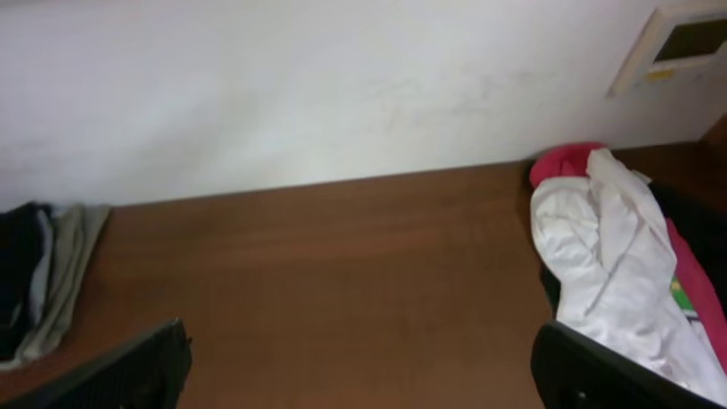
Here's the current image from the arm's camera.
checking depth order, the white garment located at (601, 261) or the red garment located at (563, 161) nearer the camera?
the white garment

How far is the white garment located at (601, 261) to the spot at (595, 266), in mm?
approx. 11 mm

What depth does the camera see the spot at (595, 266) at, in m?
approx. 0.509 m

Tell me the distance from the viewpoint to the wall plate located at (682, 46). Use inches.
approx. 18.7 in

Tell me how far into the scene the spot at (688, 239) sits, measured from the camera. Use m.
approx. 0.533 m

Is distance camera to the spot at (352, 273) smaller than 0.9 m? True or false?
true

